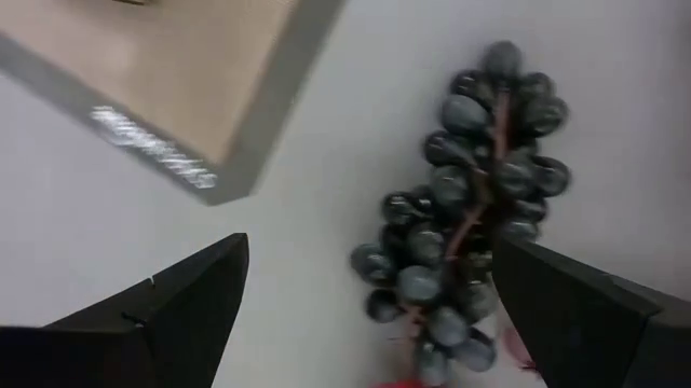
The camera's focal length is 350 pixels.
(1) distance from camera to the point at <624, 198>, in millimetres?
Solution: 156 millimetres.
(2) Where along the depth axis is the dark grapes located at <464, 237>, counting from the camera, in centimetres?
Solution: 14.8 centimetres.
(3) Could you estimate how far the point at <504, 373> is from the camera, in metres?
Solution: 0.179 metres.
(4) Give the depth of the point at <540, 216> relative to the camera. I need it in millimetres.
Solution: 139 millimetres.
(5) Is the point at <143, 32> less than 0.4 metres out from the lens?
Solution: Yes.
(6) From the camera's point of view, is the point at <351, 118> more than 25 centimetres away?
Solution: No.
